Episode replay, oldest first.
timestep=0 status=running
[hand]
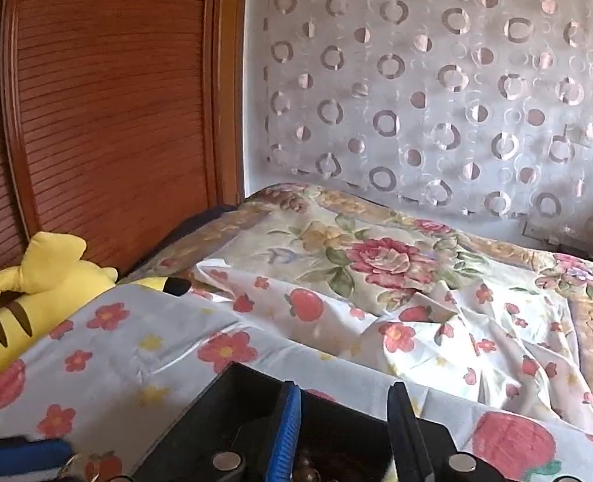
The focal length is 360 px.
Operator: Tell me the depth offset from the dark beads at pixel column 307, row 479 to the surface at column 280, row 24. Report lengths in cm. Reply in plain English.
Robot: Around 167.7 centimetres deeper.
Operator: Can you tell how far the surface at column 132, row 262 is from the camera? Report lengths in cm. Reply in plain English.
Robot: Its depth is about 103.8 centimetres.
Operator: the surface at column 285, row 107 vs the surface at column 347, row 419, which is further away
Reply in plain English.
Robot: The surface at column 285, row 107 is the more distant one.
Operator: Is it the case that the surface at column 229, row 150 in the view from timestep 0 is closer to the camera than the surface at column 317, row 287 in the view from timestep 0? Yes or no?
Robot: no
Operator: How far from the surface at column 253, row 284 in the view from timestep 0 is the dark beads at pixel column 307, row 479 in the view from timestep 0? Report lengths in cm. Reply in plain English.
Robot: My estimate is 58.7 centimetres.
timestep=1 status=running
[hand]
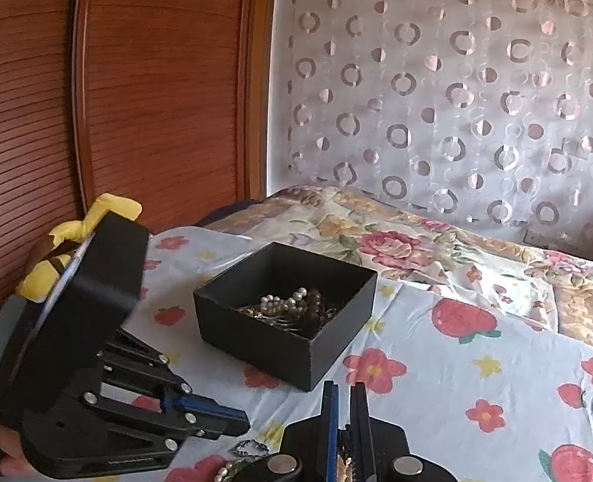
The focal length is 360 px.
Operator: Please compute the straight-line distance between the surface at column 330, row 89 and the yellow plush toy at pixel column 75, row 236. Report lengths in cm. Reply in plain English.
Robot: Best guess: 181.3 centimetres.
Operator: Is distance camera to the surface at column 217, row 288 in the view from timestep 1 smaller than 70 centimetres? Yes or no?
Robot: yes
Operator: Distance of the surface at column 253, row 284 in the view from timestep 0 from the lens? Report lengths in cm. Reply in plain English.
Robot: Approximately 75.1 centimetres.
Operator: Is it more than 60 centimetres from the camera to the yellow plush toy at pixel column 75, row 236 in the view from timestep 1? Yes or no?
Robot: yes
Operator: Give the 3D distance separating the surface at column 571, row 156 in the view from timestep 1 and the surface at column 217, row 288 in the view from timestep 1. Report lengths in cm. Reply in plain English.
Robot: Just about 200.1 centimetres.
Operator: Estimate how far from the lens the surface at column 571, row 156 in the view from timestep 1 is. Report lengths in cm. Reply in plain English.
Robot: The surface at column 571, row 156 in the view from timestep 1 sits about 150.3 centimetres away.
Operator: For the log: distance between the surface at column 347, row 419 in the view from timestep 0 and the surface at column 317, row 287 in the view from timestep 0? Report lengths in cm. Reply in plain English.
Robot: It comes to 69.0 centimetres.
